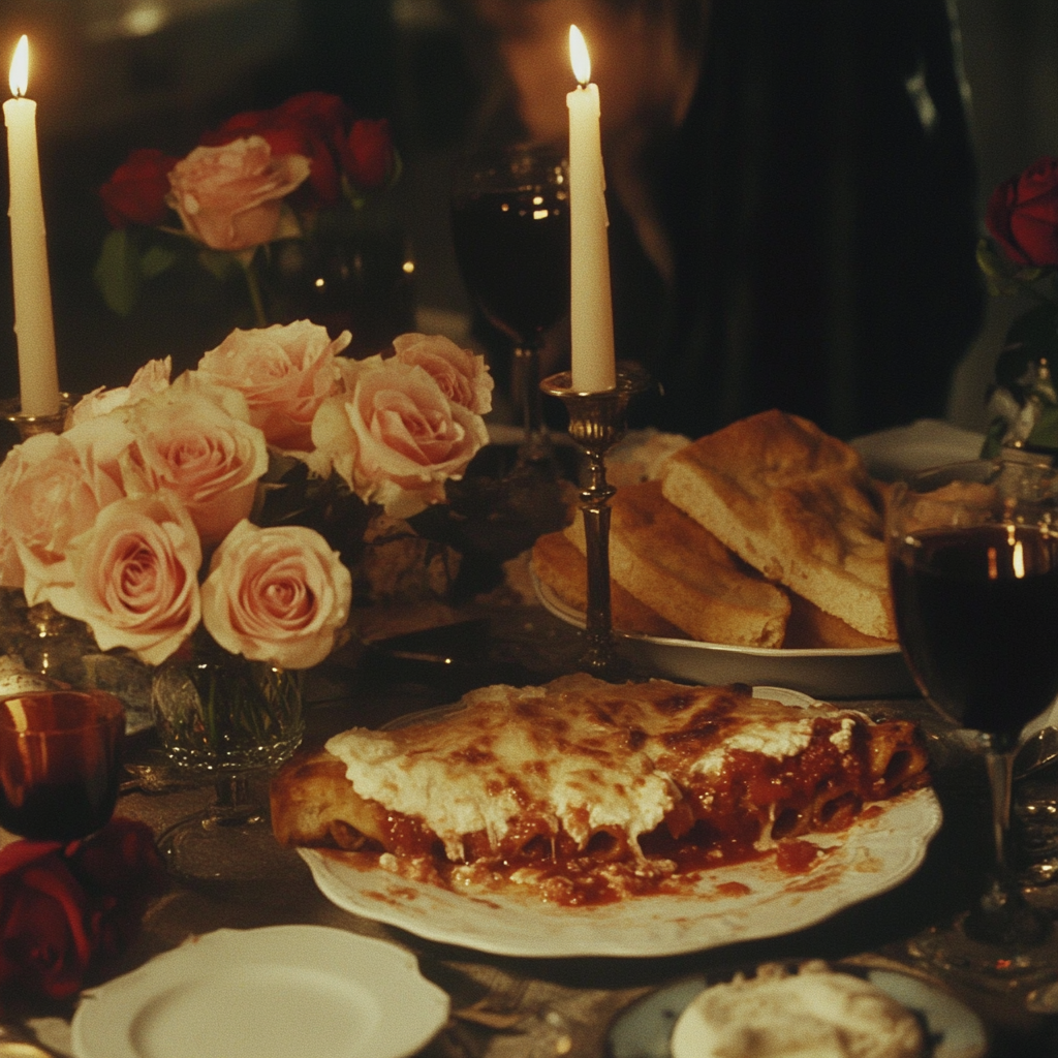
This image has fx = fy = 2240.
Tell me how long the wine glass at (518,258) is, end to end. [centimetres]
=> About 18.9 centimeters.
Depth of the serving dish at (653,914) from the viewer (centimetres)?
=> About 90.3 centimeters.
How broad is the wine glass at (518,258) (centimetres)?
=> About 6.5 centimeters.
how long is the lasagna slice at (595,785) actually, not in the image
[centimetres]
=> About 27.9 centimeters.
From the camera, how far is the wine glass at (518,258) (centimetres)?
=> About 133.6 centimeters.
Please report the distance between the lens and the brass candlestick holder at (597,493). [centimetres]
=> About 108.1 centimeters.
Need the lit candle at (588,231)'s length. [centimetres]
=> About 17.2 centimeters.
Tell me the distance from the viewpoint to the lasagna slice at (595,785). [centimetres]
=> About 94.1 centimeters.
